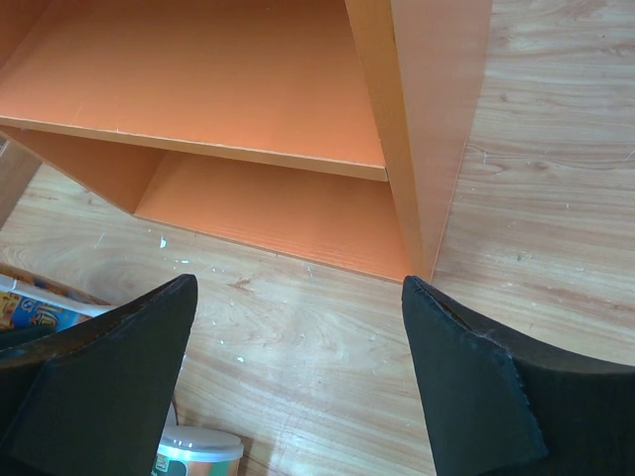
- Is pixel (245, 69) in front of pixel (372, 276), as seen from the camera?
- Yes
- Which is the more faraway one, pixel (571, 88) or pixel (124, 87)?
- Pixel (571, 88)
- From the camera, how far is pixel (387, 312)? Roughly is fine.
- 33 centimeters
